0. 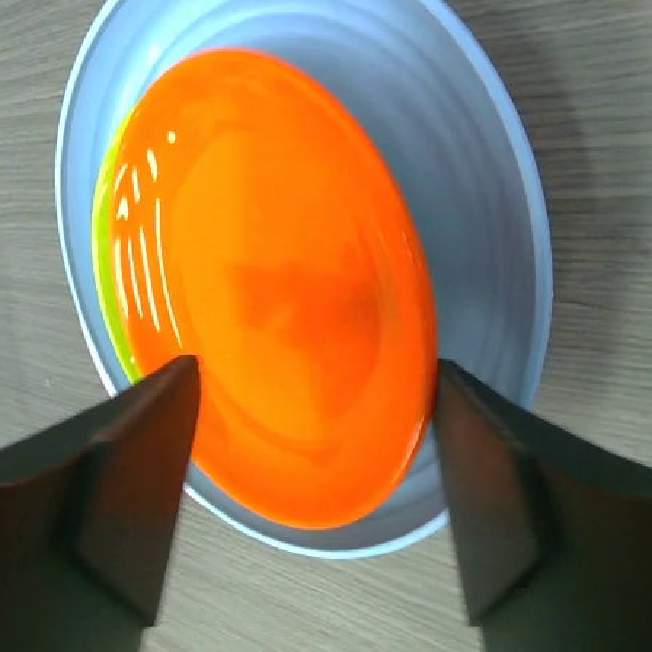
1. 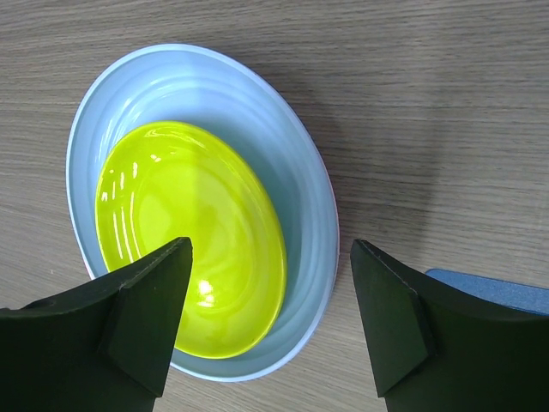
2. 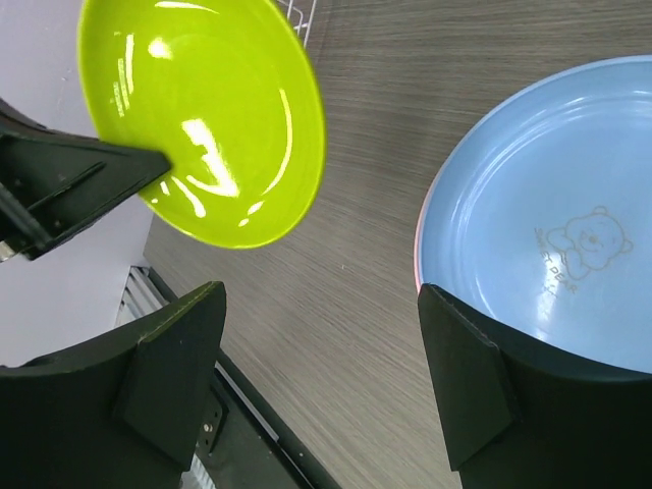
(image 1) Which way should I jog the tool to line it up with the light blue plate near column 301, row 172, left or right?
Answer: Right.
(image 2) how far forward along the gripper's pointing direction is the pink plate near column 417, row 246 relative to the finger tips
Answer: 10.1 centimeters.
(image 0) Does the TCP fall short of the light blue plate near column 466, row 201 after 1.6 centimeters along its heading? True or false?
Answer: True.
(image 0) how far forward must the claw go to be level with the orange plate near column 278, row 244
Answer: 3.8 centimeters.
